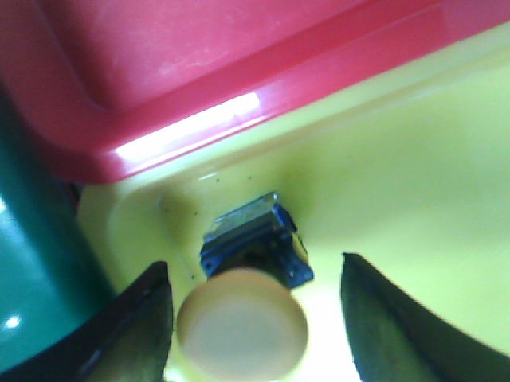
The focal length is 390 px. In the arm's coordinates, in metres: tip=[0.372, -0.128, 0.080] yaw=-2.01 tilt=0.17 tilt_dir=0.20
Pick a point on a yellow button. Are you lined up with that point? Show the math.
Yellow button: pixel (244, 329)
Going straight down, the gripper lands at: (262, 289)
Offset right in the picture ~ -0.004 m
Offset up in the picture ~ -0.008 m
Picture right, in the arm's axes = (cos(yaw), sin(yaw)) = (cos(-2.01), sin(-2.01)) = (-0.425, -0.905)
Picture up, in the arm's axes = (-sin(yaw), cos(yaw)) = (0.905, -0.425)
Move = offset right * picture right + offset up * picture up = -0.004 * (-0.425, -0.905) + (-0.008) * (0.905, -0.425) = (-0.006, 0.007) m
New position = tip + move = (0.372, -0.128) + (-0.006, 0.007) = (0.366, -0.121) m
Distance to move = sqrt((-0.006)**2 + 0.007**2) = 0.009 m
Lined up (within 0.02 m)? 0.009 < 0.02, so yes
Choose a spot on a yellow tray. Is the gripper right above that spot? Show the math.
Yellow tray: pixel (413, 151)
Going straight down, the gripper lands at: (262, 289)
Offset right in the picture ~ 0.060 m
Offset up in the picture ~ 0.030 m
Picture right, in the arm's axes = (cos(yaw), sin(yaw)) = (cos(-2.01), sin(-2.01)) = (-0.425, -0.905)
Picture up, in the arm's axes = (-sin(yaw), cos(yaw)) = (0.905, -0.425)
Move = offset right * picture right + offset up * picture up = 0.060 * (-0.425, -0.905) + 0.030 * (0.905, -0.425) = (0.002, -0.067) m
New position = tip + move = (0.372, -0.128) + (0.002, -0.067) = (0.374, -0.195) m
Distance to move = sqrt(0.002**2 + (-0.067)**2) = 0.067 m
Lined up (within 0.02 m)? 0.067 >= 0.02, so no
